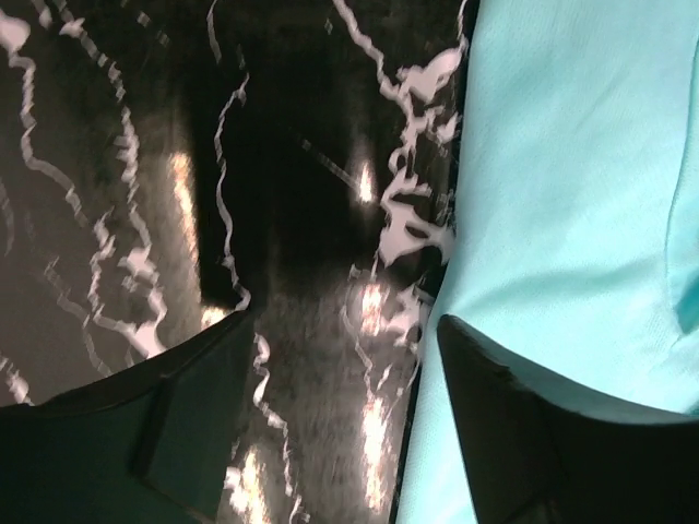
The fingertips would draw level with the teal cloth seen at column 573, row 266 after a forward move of 16 millimetres.
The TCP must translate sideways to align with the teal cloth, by 81 millimetres to the right.
